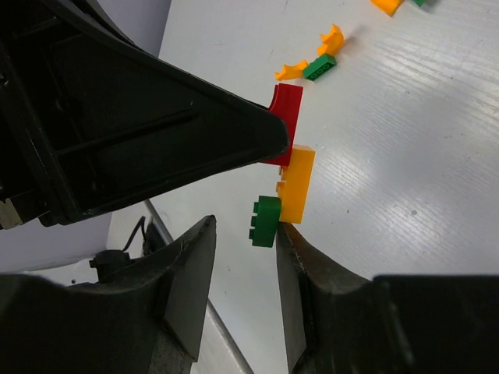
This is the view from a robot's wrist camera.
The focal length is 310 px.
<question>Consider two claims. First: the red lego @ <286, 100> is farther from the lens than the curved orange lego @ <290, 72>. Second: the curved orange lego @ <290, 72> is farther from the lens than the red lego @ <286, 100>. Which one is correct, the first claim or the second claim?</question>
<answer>the second claim</answer>
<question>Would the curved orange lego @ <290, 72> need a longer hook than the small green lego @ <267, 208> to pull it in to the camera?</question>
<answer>yes</answer>
